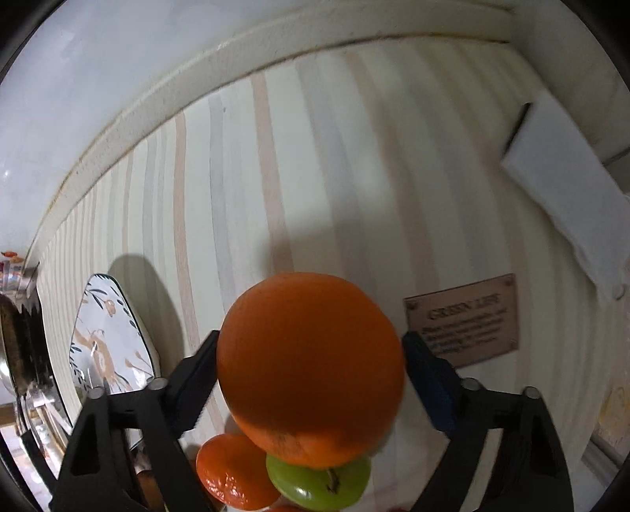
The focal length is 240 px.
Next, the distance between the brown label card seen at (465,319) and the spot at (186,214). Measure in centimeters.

Approx. 22.1 cm.

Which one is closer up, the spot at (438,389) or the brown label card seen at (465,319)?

The spot at (438,389).

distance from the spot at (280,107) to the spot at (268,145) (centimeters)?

Approx. 3.7 cm.

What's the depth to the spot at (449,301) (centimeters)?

Approx. 13.0 cm.

